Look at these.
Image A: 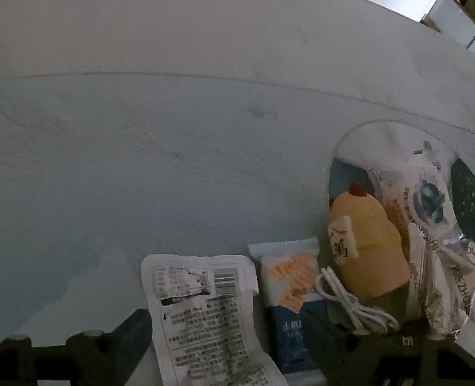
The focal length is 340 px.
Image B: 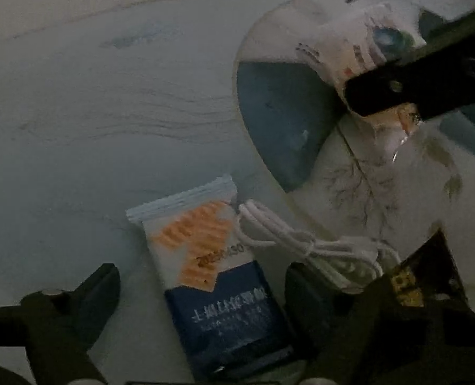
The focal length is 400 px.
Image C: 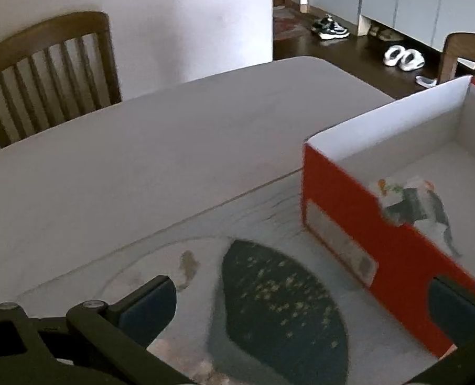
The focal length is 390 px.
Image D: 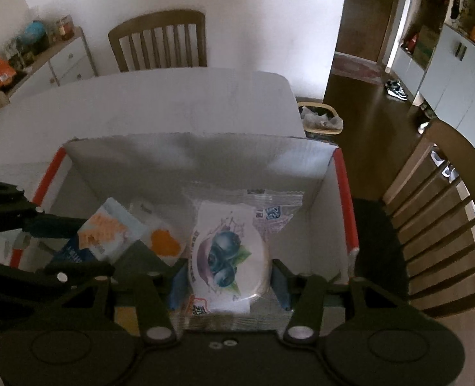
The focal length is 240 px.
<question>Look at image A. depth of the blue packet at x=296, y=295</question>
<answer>Approx. 20.5 cm</answer>
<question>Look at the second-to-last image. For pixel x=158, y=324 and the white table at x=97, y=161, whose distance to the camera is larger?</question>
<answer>The white table at x=97, y=161</answer>
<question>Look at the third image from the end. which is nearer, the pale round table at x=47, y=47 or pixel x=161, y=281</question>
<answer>Pixel x=161, y=281</answer>
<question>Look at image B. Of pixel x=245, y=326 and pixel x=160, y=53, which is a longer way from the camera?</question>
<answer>Pixel x=160, y=53</answer>
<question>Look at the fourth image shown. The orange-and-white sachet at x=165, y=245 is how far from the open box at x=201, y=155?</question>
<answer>Approx. 9.2 cm</answer>
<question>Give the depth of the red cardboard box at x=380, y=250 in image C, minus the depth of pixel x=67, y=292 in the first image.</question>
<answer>12.3 cm</answer>
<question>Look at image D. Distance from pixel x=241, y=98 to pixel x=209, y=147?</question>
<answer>Approx. 24.8 cm</answer>
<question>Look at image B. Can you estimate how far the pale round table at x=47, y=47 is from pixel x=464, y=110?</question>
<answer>Approx. 28.9 cm</answer>
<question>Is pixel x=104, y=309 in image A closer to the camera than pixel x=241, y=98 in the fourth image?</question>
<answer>Yes</answer>
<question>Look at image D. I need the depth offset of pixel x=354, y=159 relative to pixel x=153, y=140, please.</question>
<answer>Approx. 118.6 cm</answer>
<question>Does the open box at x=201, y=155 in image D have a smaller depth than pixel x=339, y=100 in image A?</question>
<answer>Yes</answer>
